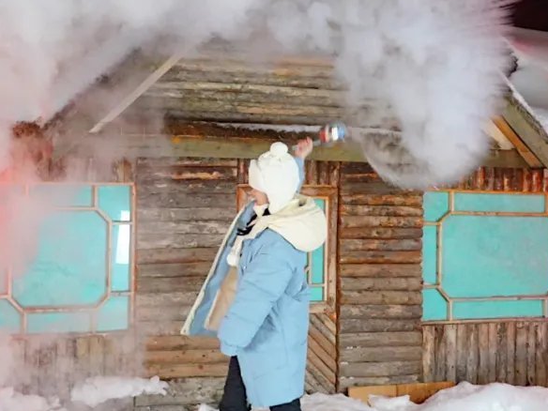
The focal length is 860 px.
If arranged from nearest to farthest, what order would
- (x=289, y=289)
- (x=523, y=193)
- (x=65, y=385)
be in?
(x=289, y=289) → (x=65, y=385) → (x=523, y=193)

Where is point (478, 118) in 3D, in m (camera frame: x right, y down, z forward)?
(1.93, -0.83, 8.28)

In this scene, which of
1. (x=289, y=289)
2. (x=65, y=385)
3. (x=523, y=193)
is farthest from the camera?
(x=523, y=193)

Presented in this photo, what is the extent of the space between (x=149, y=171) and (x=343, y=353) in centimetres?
274

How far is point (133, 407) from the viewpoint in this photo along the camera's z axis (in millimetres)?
8026

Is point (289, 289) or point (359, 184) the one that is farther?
point (359, 184)

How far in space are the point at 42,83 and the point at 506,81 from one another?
4.17 metres

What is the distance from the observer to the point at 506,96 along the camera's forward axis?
26.3 ft

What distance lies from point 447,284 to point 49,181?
4354 millimetres

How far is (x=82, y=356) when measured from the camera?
25.9 feet

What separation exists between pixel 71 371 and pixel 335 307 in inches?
107

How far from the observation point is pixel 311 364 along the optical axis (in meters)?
8.79

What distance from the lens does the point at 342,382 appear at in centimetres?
888

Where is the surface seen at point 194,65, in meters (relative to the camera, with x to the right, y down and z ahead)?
(-0.71, -1.26, 7.67)

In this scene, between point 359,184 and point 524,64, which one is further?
point 524,64

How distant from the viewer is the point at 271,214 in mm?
4991

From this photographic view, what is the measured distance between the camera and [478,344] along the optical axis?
31.2ft

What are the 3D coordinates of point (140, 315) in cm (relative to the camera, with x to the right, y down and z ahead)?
(-126, 103, 805)

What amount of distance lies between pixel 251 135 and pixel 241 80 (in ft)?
1.97

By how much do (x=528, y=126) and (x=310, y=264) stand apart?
97.6 inches

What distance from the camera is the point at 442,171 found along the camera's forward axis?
29.0 ft

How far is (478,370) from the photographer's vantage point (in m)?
9.49

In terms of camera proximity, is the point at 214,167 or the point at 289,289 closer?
the point at 289,289
